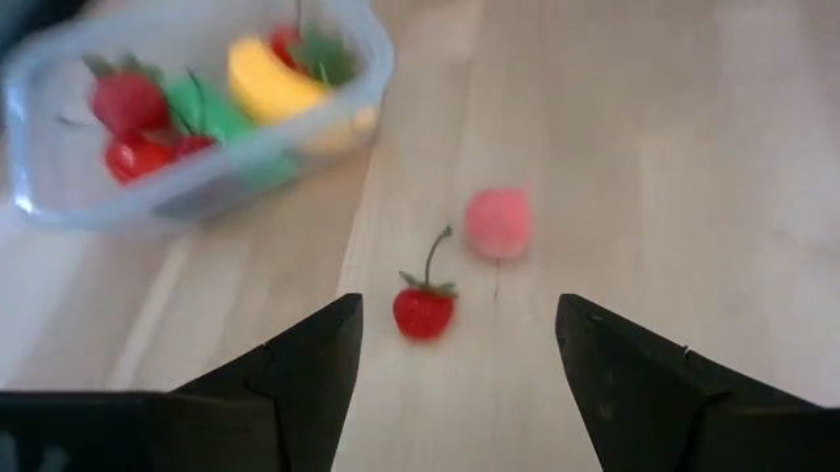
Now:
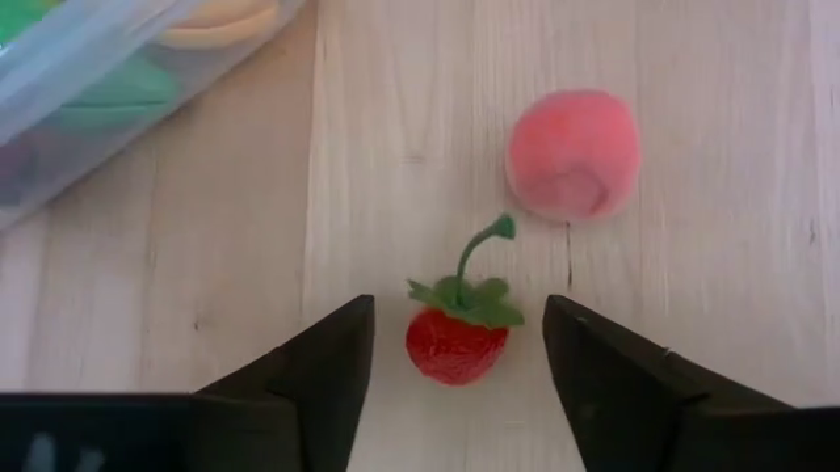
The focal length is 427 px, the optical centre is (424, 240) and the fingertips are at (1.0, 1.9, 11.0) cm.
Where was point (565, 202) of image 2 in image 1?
[490, 243]
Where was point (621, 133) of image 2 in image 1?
[518, 207]
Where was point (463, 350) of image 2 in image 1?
[427, 314]
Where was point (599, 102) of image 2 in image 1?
[509, 193]
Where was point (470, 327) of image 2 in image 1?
[429, 295]
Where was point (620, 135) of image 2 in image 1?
[517, 208]
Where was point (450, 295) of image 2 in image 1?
[422, 278]
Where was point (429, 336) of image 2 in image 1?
[407, 305]
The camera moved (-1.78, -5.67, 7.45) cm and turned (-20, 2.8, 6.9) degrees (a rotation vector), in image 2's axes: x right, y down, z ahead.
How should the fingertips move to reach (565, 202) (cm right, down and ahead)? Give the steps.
In image 1: (490, 243)
Lens distortion: small
With the camera's turn undone = (490, 243) rotated by (20, -2.8, -6.9) degrees = (463, 81)
Shift in y = 81 - 202 = -121 px
Pixels from centre = 81 - 240 = -159 px
Depth = (focal length * move down - pixels from centre * move ahead) / shift = (427 * (-5.67) - (-159) * 7.45) / (-121) = (-2421.09 - (-1184.55)) / (-121) = -1236.54 / (-121) = 10.2 cm
Right of the camera = (x - centre x) * depth / focal length = (565 - 424) * 10.2 / 427 = 3.4 cm
Down from the camera = (y - centre y) * depth / focal length = (202 - 240) * 10.2 / 427 = -0.9 cm
Offset = (right, down, depth) - fingertips = (3.4, -0.9, 10.2) - (1.0, 1.9, 11.0) = (2.4, -2.8, -0.8) cm
Between the fingers? no
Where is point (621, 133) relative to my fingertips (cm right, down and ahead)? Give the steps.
In image 1: (518, 207)
Lens distortion: small
With the camera's turn undone = (518, 207) rotated by (20, -2.8, -6.9) degrees = (490, 36)
Shift in x = 490 - 621 = -131 px
Pixels from centre = 490 - 424 = 66 px
Depth = (focal length * move right - pixels from centre * move ahead) / shift = (427 * (-1.78) - 66 * 7.45) / (-131) = (-760.06 - 491.7) / (-131) = -1251.76 / (-131) = 9.6 cm
Right of the camera = (x - centre x) * depth / focal length = (621 - 424) * 9.6 / 427 = 4.4 cm
Down from the camera = (y - centre y) * depth / focal length = (133 - 240) * 9.6 / 427 = -2.4 cm
Offset = (right, down, depth) - fingertips = (4.4, -2.4, 9.6) - (1.0, 1.9, 11.0) = (3.4, -4.3, -1.4) cm
Between the fingers? no
